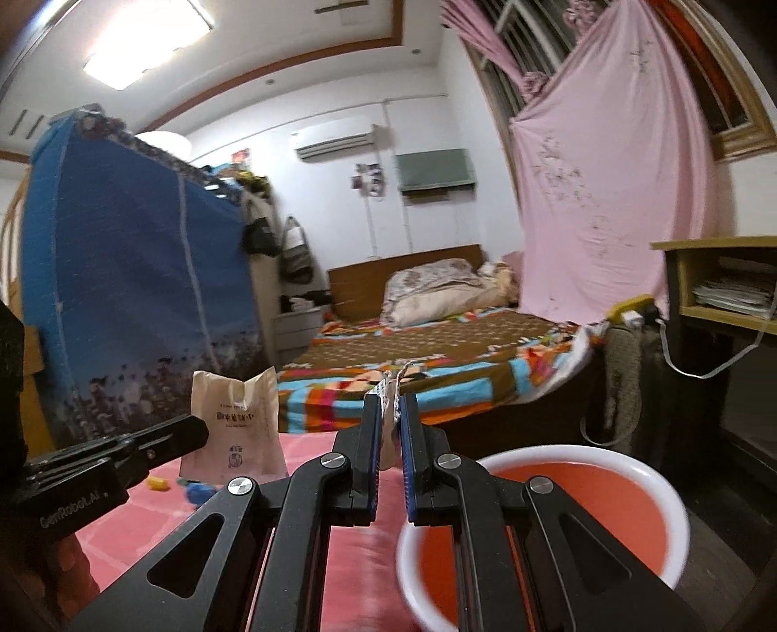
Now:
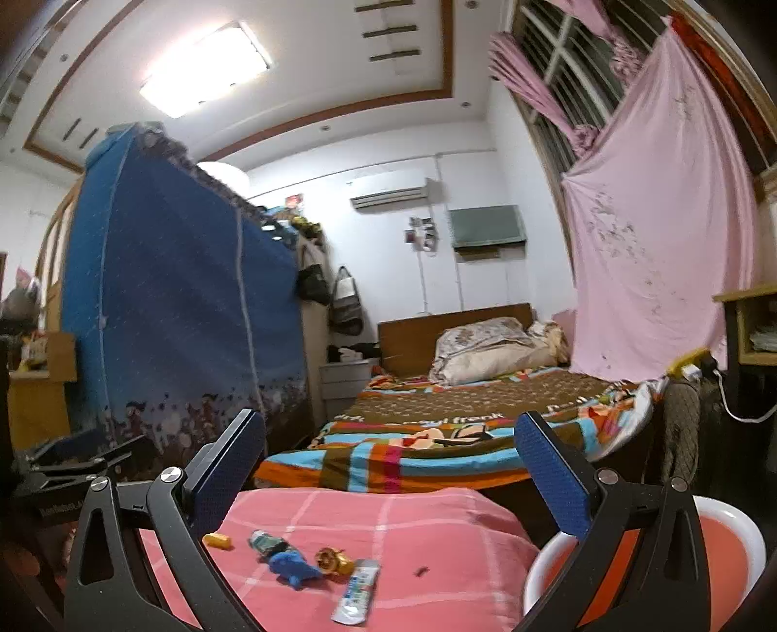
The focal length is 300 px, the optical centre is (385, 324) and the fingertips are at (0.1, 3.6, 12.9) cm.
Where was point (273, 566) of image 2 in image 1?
[190, 498]
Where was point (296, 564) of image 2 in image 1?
[203, 492]
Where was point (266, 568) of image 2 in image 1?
[189, 501]
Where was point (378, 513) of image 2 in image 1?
[284, 450]
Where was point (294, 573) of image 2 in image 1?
[203, 501]
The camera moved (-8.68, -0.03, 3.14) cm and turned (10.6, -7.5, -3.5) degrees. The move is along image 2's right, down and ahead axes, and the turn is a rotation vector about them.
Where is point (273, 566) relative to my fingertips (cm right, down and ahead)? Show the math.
Same point in image 1: (190, 498)
Lens distortion: too large to triangulate
Estimated depth: about 17.4 cm
Right of the camera: about -9.3 cm
Down from the camera: about 20.0 cm
Offset = (right, down, depth) - fingertips = (-9.3, 20.0, 17.4) - (0.1, 3.6, 12.9) = (-9.4, 16.4, 4.5) cm
Between the fingers? no
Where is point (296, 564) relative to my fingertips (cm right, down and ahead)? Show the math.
Same point in image 1: (203, 492)
Lens distortion: too large to triangulate
Estimated depth: about 17.5 cm
Right of the camera: about -7.2 cm
Down from the camera: about 19.2 cm
Offset = (right, down, depth) - fingertips = (-7.2, 19.2, 17.5) - (0.1, 3.6, 12.9) = (-7.3, 15.6, 4.6) cm
Between the fingers? no
